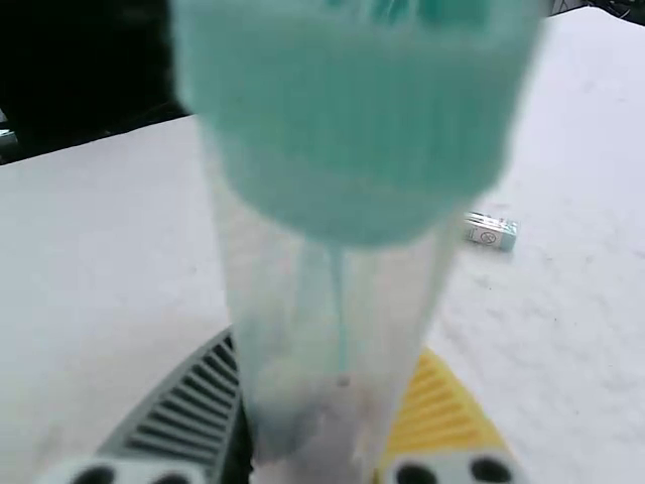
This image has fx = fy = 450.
Query: Set the gripper width for the small eraser: how wide is it? I need it in cm.
Result: 2.0 cm
Query: What distance separates the small eraser from the camera? I need it in cm.
Result: 30.6 cm
Query: how long the small eraser is? I need it in cm.
Result: 3.3 cm
